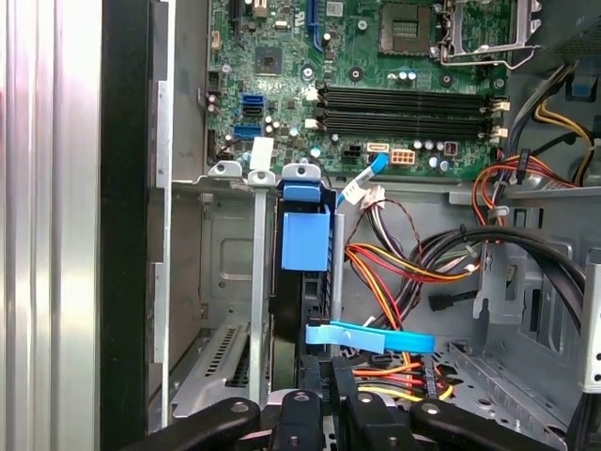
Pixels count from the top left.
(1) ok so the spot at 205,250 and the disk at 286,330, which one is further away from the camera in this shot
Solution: the spot at 205,250
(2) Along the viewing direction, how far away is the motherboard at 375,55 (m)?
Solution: 0.300 metres
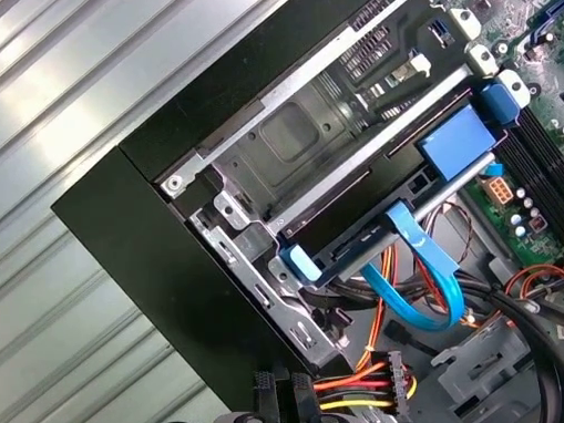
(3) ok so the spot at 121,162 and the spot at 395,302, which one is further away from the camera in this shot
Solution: the spot at 395,302
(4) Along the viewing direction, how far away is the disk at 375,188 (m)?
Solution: 0.189 metres
